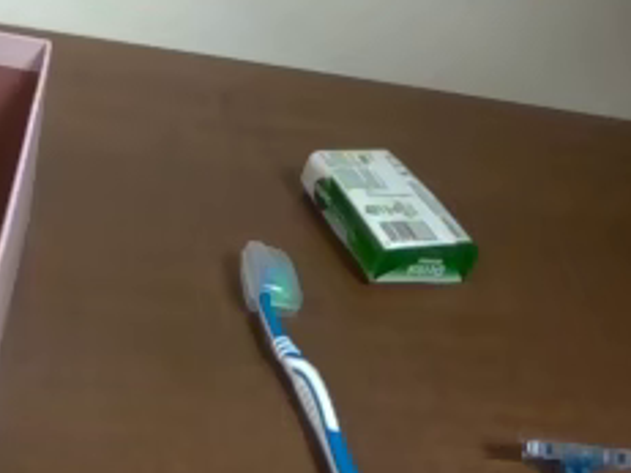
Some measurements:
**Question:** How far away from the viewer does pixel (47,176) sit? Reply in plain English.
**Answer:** It's roughly 0.439 meters from the lens.

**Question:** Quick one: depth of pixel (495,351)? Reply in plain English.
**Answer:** I'd say 0.428 meters.

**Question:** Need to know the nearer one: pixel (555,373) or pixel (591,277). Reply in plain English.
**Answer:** Pixel (555,373) is closer to the camera.

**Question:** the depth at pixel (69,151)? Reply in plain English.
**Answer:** That's 0.465 meters.

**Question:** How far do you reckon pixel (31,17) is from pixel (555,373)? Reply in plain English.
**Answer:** Roughly 0.400 meters.

